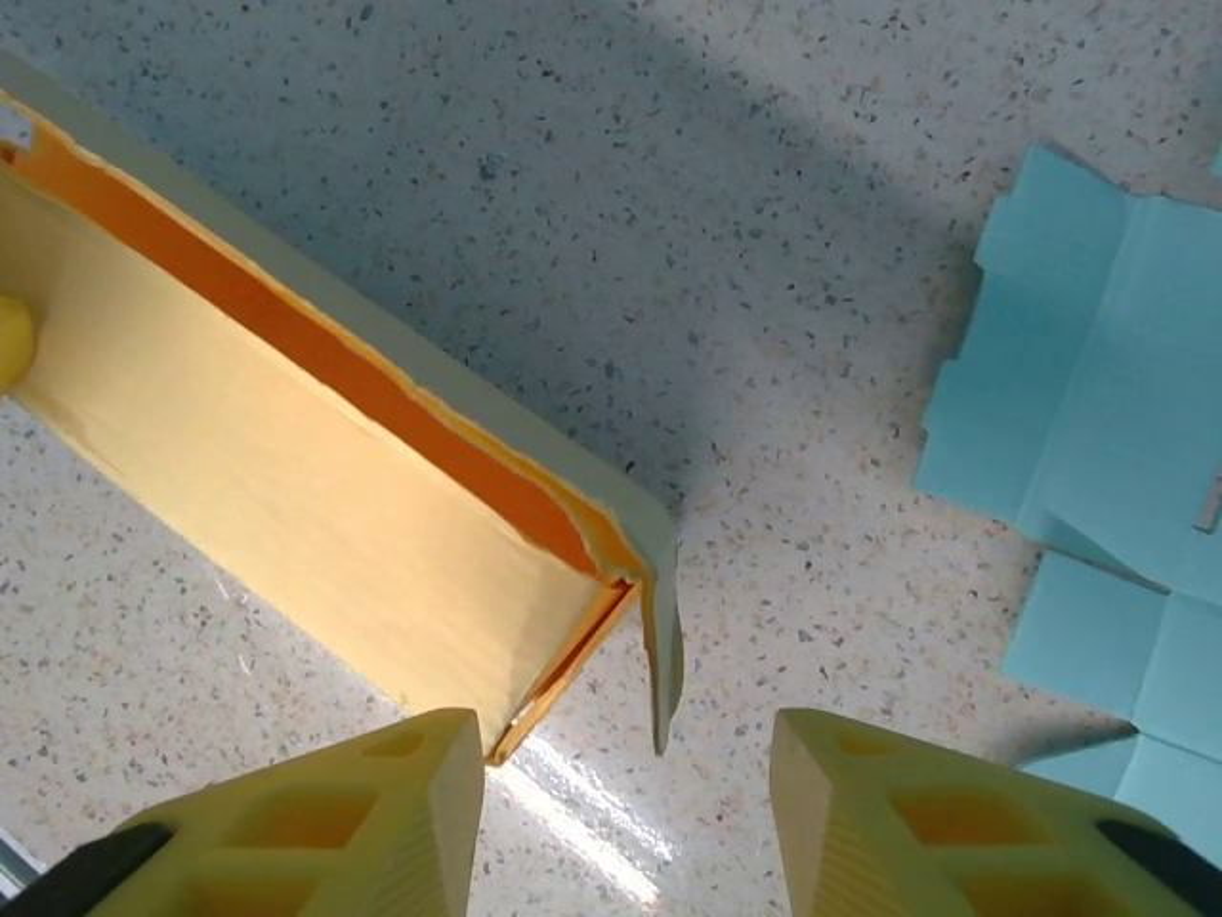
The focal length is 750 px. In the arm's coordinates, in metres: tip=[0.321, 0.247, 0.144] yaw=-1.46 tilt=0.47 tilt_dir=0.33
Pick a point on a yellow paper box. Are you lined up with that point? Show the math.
Yellow paper box: pixel (392, 501)
Going straight down, the gripper lands at: (673, 582)
Gap right in the picture ≈ -0.043 m
Gap up in the picture ≈ 0.029 m
Picture right, in the arm's axes = (cos(yaw), sin(yaw)) = (cos(-1.46), sin(-1.46)) = (0.111, -0.994)
Picture up, in the arm's axes = (-sin(yaw), cos(yaw)) = (0.994, 0.111)
Move = gap right × picture right + gap up × picture up = -0.043 × (0.111, -0.994) + 0.029 × (0.994, 0.111) = (0.024, 0.046) m
Goal = tip + move = (0.321, 0.247) + (0.024, 0.046) = (0.345, 0.293) m
Distance to move = √(0.024² + 0.046²) = 0.052 m
Lined up (within 0.02 m)? 0.052 ≥ 0.02, so no
